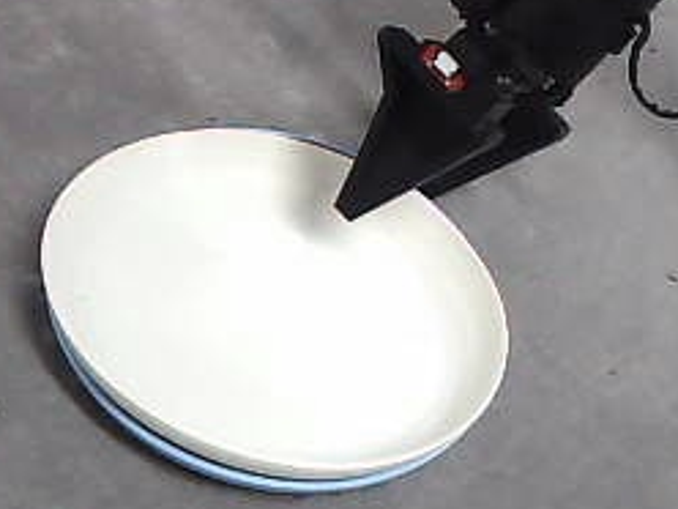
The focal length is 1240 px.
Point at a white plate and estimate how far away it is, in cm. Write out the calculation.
Location: (288, 337)
Endpoints: (58, 198), (481, 410)
Size in the image = √((481 − 58)² + (410 − 198)²) = 473 px
Actual size ≈ 20.2 cm
Depth = focal length × actual size / size in the image = 1240 × 20.2 / 473 = 53.0 cm
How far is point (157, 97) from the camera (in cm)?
62.3
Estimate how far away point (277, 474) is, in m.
0.50
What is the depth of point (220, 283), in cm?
55.3
